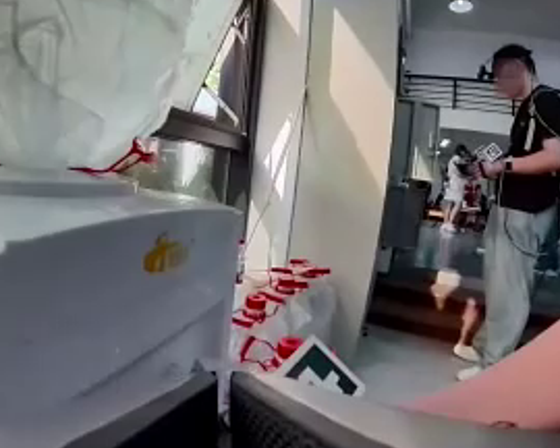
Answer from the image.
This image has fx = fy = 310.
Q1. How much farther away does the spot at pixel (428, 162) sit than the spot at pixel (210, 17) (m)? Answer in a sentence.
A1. I'd say 0.40 meters.

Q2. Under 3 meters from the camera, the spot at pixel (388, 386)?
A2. Yes

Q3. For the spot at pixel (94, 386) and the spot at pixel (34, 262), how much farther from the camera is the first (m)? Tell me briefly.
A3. 0.05 meters more distance.

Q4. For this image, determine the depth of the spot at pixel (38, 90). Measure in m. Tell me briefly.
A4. 0.15 meters or so.

